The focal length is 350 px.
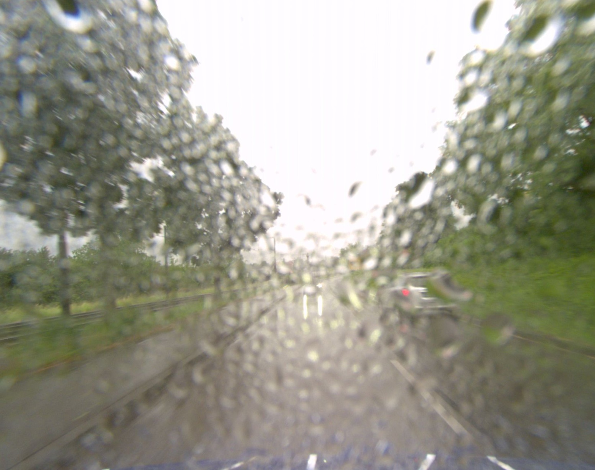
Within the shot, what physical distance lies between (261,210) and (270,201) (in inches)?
49.5

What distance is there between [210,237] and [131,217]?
36.3 ft

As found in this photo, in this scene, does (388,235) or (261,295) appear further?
(388,235)

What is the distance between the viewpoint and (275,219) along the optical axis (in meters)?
20.5

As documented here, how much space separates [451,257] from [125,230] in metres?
29.5

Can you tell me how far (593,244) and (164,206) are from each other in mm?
17774

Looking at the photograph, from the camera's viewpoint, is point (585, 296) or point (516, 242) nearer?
point (585, 296)

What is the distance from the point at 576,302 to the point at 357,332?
562cm

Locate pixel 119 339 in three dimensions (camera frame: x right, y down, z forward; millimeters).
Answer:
(-3819, 2289, 7482)

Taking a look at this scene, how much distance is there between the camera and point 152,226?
963 cm

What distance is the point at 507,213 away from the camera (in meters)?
22.0

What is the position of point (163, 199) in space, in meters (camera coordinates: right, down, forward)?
(-3.30, -0.82, 9.05)

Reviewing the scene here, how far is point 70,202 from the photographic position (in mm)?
10297

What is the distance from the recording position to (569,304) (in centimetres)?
856

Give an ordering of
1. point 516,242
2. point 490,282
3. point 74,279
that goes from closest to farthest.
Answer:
point 490,282, point 516,242, point 74,279

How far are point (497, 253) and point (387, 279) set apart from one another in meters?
10.3

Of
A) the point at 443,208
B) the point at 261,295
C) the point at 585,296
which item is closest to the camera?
the point at 585,296

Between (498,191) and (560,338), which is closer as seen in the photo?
(560,338)

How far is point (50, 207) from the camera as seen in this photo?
887 cm

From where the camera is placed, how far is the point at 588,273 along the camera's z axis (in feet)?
31.4

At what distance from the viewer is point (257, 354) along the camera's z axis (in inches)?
292

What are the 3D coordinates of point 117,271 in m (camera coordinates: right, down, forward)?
(-33.55, 7.12, 66.88)

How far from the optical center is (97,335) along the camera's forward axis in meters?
8.32
